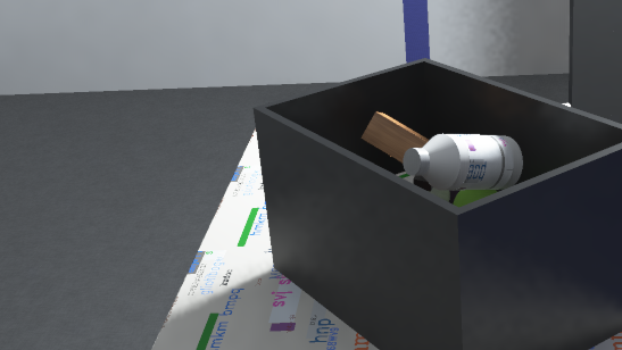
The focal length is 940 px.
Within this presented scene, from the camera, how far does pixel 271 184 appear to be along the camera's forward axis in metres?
1.139

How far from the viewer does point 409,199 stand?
87.6 centimetres

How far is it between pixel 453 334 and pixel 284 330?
0.258 m

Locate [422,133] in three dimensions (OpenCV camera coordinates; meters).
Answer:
(0.151, -0.056, 1.258)

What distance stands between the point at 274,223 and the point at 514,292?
0.370 m

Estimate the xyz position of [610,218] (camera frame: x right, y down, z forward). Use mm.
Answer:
(303, 45, 932)

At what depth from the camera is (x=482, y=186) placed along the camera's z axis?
1043 mm

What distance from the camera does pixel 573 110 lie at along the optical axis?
1.012 m

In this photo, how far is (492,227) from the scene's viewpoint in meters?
0.844

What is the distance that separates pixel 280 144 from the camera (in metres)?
1.084

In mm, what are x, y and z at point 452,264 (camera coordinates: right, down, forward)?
(128, 81, 846)

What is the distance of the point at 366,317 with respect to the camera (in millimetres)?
1024

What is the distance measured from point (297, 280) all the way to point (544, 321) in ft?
1.116

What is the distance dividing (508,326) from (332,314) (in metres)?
0.259

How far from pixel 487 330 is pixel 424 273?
0.080 m

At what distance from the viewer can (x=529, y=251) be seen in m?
0.881

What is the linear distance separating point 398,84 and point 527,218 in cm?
39.0

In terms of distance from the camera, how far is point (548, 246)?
0.894 meters
